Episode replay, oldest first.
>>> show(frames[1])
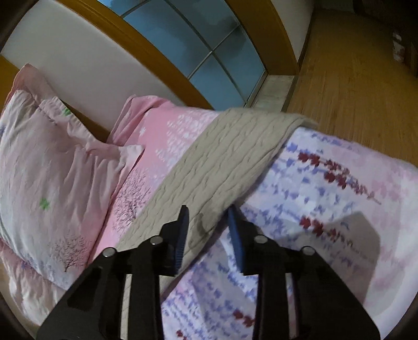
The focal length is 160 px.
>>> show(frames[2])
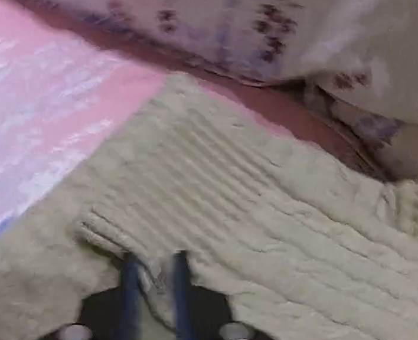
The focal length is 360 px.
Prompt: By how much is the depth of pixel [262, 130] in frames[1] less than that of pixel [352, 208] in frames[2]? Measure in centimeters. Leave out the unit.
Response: 2.1

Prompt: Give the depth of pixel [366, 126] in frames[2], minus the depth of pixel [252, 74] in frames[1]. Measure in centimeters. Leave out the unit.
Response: -86.2

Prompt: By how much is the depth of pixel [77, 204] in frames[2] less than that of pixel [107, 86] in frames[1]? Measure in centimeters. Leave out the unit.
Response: 15.2

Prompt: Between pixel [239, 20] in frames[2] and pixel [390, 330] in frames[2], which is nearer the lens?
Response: pixel [390, 330] in frames[2]

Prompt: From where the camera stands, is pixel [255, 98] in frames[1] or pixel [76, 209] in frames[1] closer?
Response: pixel [76, 209] in frames[1]

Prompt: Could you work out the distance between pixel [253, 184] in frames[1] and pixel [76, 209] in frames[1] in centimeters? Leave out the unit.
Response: 26.6

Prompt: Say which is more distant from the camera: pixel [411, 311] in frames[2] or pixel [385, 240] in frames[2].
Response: pixel [385, 240] in frames[2]

